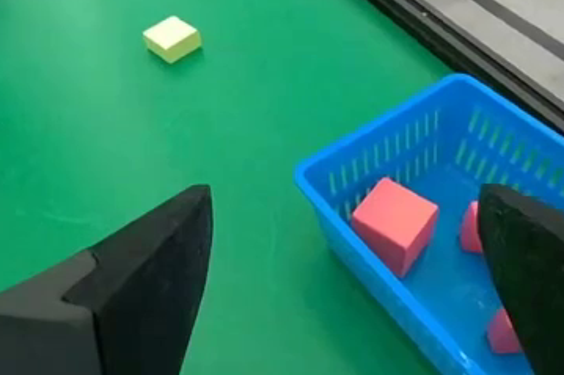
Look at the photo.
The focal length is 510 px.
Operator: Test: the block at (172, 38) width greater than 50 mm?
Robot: no
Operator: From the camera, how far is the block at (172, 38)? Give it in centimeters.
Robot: 36.8 cm
